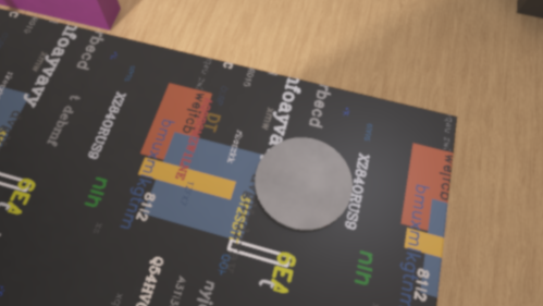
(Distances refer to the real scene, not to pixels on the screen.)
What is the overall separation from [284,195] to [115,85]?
213 millimetres

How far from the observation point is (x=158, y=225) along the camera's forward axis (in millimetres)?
423

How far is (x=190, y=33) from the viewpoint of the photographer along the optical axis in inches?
62.78

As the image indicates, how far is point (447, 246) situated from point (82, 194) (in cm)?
115.4

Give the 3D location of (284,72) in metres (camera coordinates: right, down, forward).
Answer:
(0.043, -0.269, 1.547)

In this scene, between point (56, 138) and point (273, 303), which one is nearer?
point (273, 303)

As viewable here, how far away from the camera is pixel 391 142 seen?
18.40 inches

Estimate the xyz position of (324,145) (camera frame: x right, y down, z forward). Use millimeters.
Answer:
(52, -8, 458)

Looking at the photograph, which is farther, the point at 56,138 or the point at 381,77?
the point at 381,77

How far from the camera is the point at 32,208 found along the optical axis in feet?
1.389

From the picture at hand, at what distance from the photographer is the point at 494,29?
1651 millimetres

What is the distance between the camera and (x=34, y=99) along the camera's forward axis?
46.8cm

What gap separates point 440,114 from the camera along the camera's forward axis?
0.482 metres

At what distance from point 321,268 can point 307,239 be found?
2.8cm

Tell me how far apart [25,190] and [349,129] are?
0.322 m

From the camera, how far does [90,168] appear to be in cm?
44.2
